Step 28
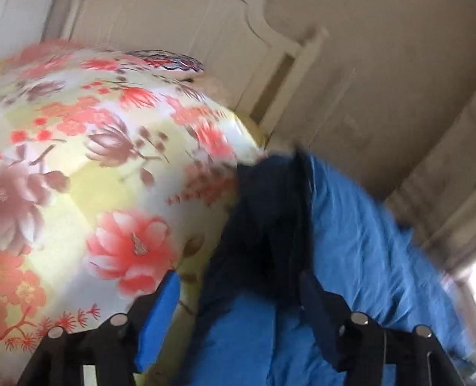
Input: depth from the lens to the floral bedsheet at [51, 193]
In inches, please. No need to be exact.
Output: about 5 in
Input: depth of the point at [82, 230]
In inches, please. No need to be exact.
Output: about 6 in
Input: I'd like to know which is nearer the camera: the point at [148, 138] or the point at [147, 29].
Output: the point at [148, 138]
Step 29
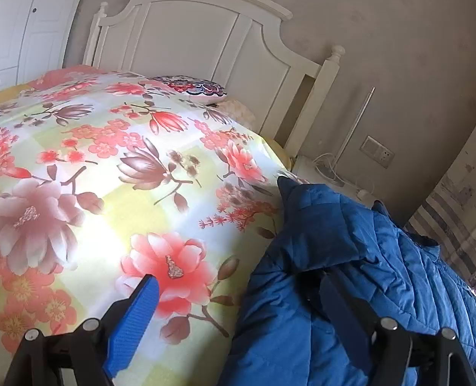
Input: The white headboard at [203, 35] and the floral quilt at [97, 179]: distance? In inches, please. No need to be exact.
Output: about 43 in
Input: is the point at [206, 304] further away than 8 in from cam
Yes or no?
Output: no
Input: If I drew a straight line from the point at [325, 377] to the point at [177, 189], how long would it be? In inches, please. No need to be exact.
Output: about 8 in
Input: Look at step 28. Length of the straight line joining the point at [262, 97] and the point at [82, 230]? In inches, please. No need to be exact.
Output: about 38 in
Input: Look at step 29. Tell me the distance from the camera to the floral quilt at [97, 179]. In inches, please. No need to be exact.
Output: about 7 in
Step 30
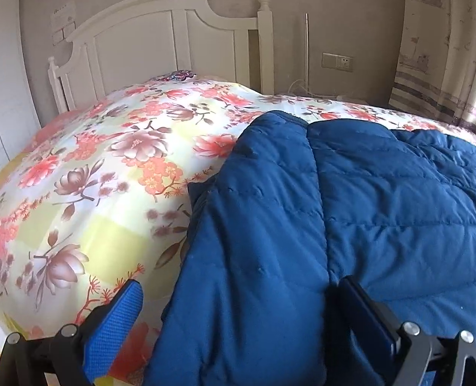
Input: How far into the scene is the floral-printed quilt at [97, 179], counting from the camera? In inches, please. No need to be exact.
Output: about 9 in
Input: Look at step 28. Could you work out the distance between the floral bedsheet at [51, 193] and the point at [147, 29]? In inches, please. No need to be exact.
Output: about 47 in
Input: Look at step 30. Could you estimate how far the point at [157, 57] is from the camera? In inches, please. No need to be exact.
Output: about 43 in
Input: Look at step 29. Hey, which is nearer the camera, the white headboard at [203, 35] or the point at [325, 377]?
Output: the point at [325, 377]
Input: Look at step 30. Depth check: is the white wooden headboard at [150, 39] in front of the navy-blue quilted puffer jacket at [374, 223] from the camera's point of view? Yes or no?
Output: no
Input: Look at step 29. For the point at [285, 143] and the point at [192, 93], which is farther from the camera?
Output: the point at [285, 143]
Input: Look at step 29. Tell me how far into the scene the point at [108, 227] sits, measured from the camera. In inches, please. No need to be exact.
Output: about 6 in
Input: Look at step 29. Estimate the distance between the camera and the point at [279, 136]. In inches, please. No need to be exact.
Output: about 42 in
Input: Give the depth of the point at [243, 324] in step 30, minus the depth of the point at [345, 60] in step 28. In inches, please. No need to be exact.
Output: -29 in
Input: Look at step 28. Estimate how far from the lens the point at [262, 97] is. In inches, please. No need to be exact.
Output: about 39 in
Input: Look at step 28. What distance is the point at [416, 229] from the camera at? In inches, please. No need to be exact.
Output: about 29 in
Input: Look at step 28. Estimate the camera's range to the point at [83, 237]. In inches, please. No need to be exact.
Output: about 6 in
